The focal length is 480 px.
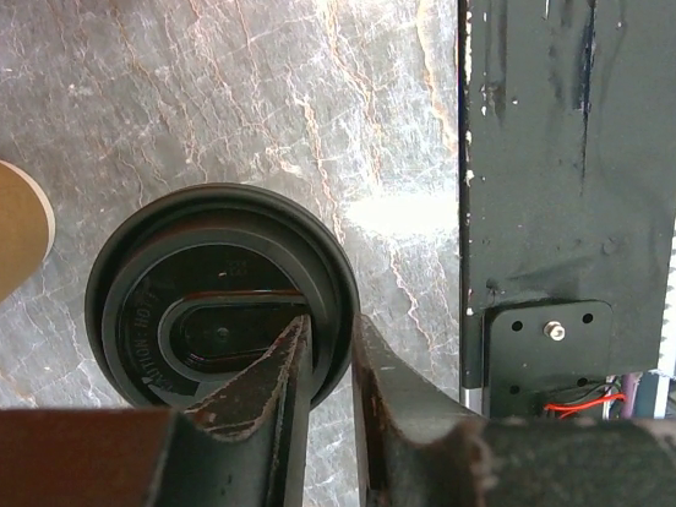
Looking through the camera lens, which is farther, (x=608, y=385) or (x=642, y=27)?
(x=608, y=385)

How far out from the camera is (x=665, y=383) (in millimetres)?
292

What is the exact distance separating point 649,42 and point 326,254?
0.203 m

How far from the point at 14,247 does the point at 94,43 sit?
9.9 centimetres

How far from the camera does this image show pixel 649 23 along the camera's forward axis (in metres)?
0.230

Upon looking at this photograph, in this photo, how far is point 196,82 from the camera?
225 millimetres

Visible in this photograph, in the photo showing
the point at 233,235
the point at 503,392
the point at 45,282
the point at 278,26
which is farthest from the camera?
the point at 503,392

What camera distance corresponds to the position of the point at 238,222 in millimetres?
138

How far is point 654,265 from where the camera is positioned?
0.867 feet

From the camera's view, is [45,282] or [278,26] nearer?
[278,26]

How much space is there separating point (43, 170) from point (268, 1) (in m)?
0.134

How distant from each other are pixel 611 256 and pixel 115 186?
0.262m

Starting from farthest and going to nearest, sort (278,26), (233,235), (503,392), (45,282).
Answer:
(503,392), (45,282), (278,26), (233,235)

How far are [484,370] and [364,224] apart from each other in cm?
11.3

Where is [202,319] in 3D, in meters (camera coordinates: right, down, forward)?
(-0.042, 0.020, 0.149)

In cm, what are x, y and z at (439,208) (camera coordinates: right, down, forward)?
(5.2, -2.3, 25.0)

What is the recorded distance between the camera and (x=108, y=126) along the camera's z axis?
22.7 centimetres

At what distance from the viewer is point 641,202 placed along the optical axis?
25.4 centimetres

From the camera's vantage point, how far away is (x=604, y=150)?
0.804ft

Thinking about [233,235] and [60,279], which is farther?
[60,279]

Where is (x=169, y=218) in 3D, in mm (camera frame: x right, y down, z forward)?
(-50, -10, 143)

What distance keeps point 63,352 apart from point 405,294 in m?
0.188

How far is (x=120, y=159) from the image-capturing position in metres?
0.232
